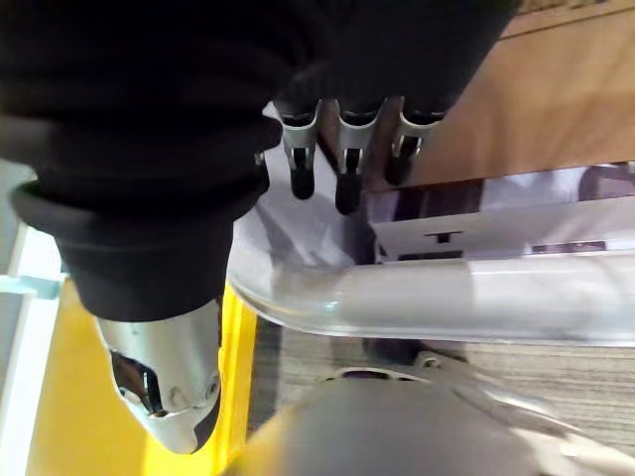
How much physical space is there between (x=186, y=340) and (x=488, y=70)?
15.0 cm

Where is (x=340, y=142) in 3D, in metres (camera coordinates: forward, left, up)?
(0.141, -0.015, 0.051)

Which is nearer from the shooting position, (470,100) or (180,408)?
(180,408)

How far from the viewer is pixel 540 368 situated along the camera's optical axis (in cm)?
48.8

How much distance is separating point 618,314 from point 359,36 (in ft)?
0.539

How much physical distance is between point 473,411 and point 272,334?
1.967 ft

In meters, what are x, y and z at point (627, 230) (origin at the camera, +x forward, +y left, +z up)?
(0.163, -0.177, 0.011)

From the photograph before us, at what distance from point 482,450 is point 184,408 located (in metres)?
0.099

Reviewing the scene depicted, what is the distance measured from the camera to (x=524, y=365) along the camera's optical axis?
0.497 m

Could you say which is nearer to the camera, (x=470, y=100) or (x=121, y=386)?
(x=121, y=386)

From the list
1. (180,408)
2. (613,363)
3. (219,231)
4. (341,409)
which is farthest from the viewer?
(613,363)

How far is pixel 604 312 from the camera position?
5.20 inches

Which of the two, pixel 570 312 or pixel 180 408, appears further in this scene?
pixel 570 312

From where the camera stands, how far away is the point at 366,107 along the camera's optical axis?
0.118 metres

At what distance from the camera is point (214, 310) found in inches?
3.10

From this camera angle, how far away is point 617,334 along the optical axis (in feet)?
0.433

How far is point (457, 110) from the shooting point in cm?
14.0

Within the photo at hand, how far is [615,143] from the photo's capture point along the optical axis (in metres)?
0.133

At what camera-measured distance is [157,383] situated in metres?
0.080

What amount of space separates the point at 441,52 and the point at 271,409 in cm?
70.2

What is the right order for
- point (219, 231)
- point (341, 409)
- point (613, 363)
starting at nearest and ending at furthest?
1. point (219, 231)
2. point (341, 409)
3. point (613, 363)

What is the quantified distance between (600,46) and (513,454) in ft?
0.628

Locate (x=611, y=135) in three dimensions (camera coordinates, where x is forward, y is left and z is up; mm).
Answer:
(130, -135, 51)
